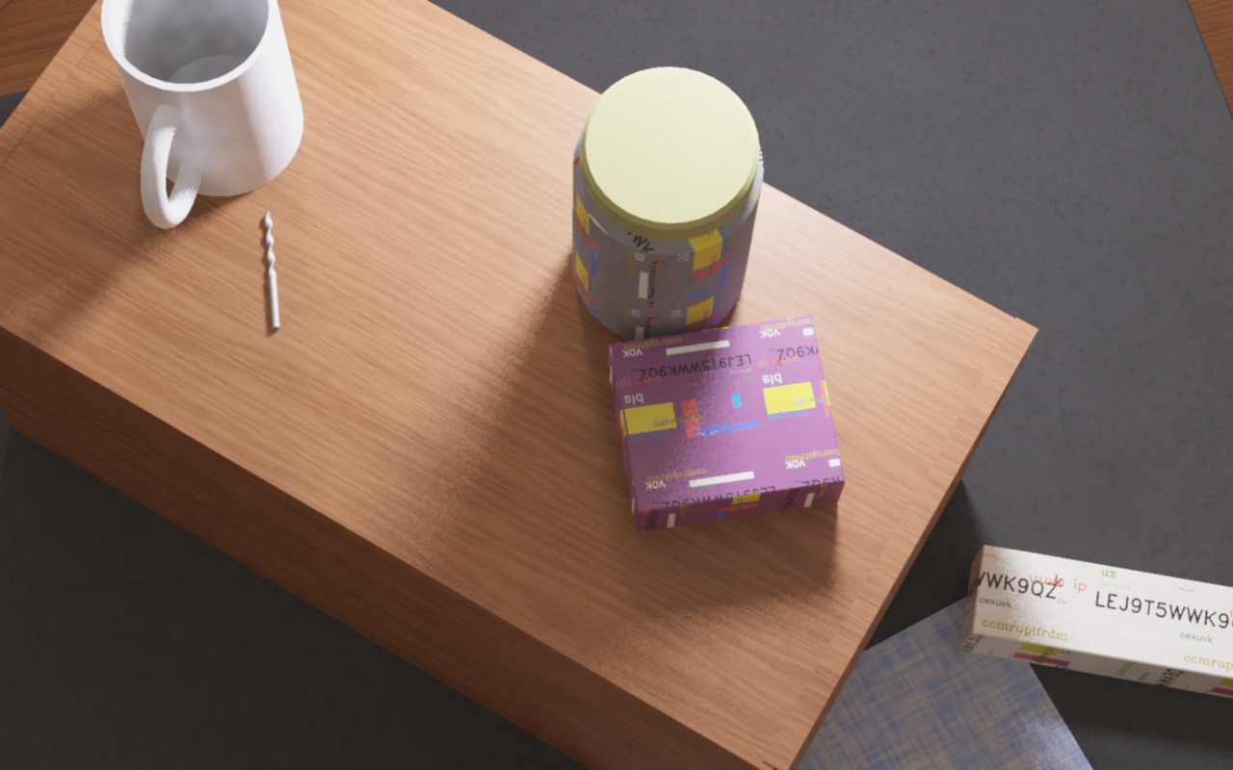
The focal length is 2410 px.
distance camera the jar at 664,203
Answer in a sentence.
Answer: Its depth is about 91.9 centimeters.
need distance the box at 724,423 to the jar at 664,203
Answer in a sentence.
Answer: I'd say 11.4 centimeters.
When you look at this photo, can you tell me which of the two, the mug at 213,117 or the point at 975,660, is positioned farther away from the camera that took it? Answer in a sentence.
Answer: The point at 975,660 is more distant.
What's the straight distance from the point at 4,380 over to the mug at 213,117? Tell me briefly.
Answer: 22.7 centimeters
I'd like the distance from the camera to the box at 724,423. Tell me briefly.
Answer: Looks like 99.0 centimeters.
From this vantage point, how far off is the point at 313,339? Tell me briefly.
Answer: About 103.0 centimeters from the camera.
